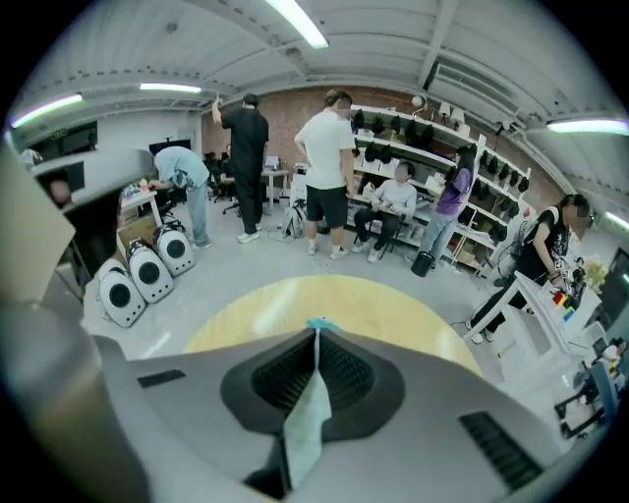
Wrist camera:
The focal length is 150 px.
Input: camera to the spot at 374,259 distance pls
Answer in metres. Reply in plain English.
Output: The spot at 374,259 sits about 1.82 m away.
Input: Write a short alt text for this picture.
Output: A fisheye view of several people standing, bending and sitting in a busy workroom.
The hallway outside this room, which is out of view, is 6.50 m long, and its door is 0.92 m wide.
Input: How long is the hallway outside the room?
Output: The hallway is 6.50 m long.
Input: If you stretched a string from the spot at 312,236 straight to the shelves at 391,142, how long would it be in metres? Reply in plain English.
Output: Just about 1.68 m.
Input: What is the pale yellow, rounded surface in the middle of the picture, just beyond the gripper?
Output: A round tabletop
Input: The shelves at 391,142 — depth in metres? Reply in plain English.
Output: It's about 1.59 m away.
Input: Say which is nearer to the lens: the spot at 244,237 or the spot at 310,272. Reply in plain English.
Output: The closer one is the spot at 310,272.
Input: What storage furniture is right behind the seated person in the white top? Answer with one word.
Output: Shelves
